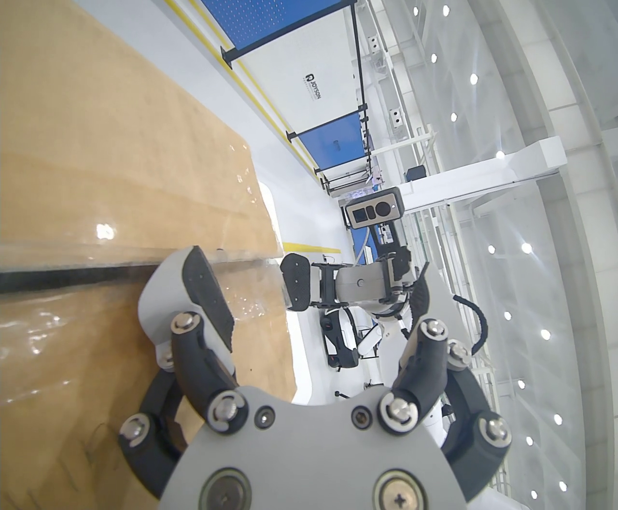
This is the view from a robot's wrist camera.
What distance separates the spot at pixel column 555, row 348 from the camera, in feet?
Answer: 21 feet
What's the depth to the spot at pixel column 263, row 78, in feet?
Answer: 7 feet
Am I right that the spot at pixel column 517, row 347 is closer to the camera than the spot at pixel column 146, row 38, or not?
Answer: nope
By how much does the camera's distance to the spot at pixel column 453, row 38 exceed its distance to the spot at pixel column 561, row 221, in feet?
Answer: 4 feet
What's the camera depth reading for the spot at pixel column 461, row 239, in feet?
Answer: 28 feet
